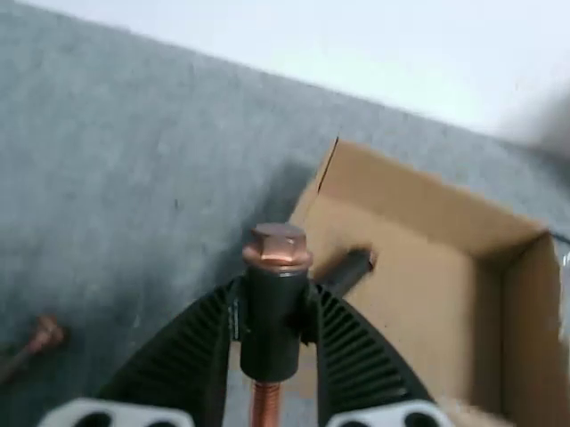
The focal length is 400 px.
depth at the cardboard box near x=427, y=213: 285 millimeters
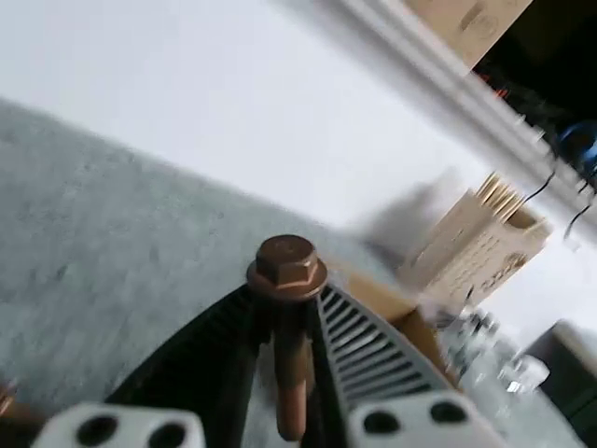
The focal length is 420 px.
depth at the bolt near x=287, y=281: 114 millimeters
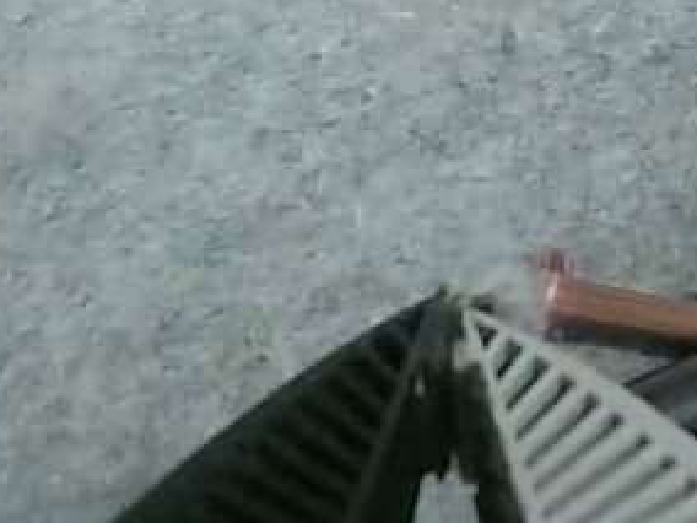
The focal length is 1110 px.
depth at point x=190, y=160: 289 millimeters
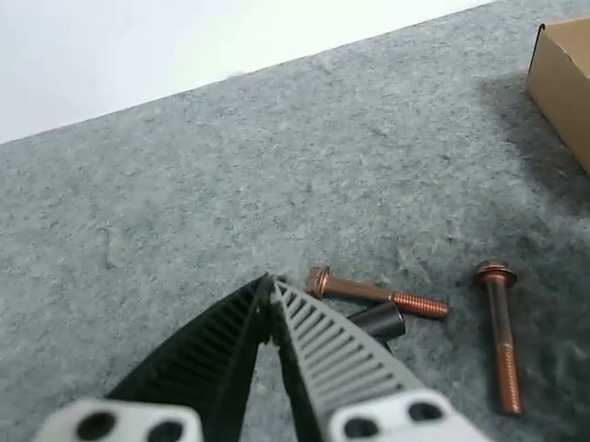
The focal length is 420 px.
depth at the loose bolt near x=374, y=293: 217 millimeters
